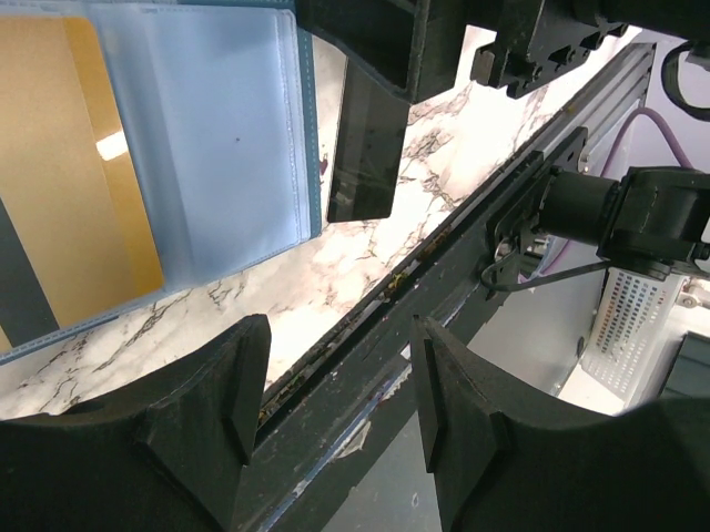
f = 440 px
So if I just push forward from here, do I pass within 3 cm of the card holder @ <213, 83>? no
